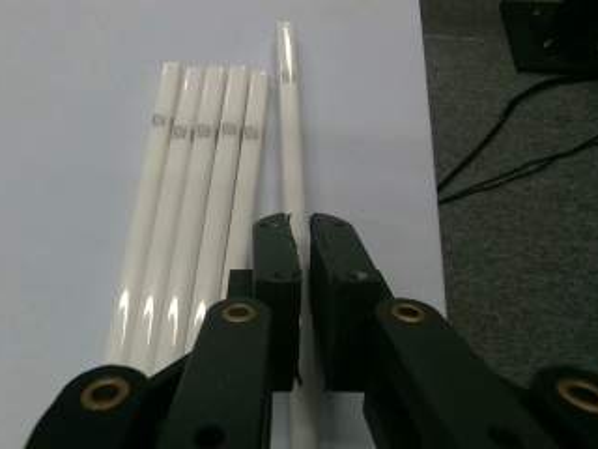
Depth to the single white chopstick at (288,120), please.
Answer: about 137 millimetres
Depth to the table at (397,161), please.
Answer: about 138 millimetres
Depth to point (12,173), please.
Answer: about 130 millimetres
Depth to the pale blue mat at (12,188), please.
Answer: about 127 millimetres
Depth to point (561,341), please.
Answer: about 806 millimetres
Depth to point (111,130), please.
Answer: about 140 millimetres
